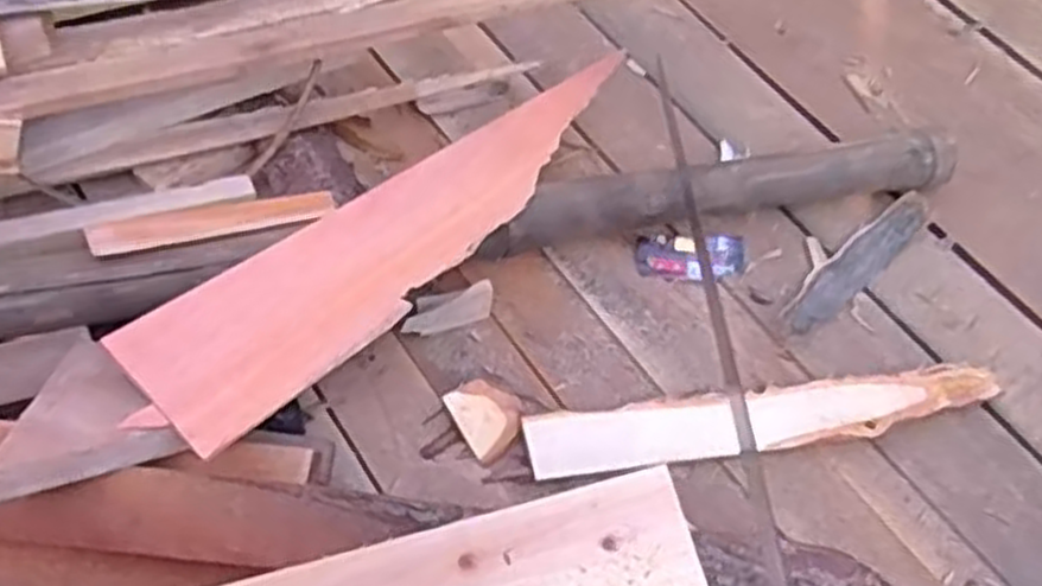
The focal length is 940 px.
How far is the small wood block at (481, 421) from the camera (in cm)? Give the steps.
Edges: (461, 385), (501, 454)
Actual span ≈ 7.3 cm
Span in the image = √((501 − 461)² + (454 − 385)²) = 80 px
Distance = focal length × actual span / span in the image = 940 × 7.3 / 80 = 85.8 cm
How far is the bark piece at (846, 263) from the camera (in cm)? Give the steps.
Edges: (781, 317), (915, 191)
Actual span ≈ 19.4 cm
Span in the image = √((915 − 781)² + (317 − 191)²) = 184 px
Distance = focal length × actual span / span in the image = 940 × 19.4 / 184 = 99.1 cm
